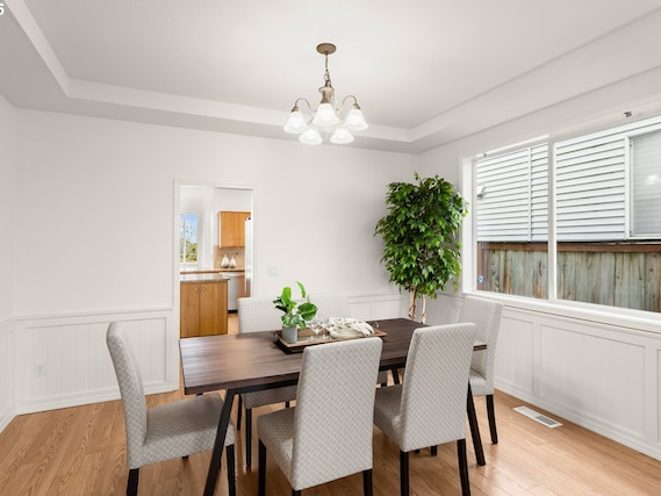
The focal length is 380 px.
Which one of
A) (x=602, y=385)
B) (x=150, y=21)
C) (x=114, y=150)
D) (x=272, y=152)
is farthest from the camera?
(x=272, y=152)

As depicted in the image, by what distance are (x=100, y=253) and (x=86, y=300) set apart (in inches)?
16.6

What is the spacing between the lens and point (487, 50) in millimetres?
2565

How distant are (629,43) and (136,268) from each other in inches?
157

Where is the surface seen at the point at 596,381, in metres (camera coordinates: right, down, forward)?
(1.94, 0.97, 2.82)

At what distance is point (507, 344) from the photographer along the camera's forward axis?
354 centimetres

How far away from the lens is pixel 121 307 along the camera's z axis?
3.43 m

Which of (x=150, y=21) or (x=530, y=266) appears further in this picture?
(x=530, y=266)

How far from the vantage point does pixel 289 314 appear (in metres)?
2.38

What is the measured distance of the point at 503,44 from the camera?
2494 mm

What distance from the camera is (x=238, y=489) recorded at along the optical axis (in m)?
2.13

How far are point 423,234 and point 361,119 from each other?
70.0 inches

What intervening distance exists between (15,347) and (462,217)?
4.19 m

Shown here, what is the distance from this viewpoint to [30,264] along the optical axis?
3128mm

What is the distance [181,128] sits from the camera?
142 inches

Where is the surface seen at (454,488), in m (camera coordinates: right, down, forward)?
(0.70, 1.36, 2.16)

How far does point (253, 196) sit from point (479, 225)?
2418 millimetres

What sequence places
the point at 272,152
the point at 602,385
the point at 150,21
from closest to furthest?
the point at 150,21 < the point at 602,385 < the point at 272,152

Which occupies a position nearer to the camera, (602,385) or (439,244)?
(602,385)

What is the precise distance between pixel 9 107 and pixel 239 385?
2.97 m

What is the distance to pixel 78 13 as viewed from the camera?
2.09 m

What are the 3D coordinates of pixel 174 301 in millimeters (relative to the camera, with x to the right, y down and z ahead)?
(-1487, 510, 3613)
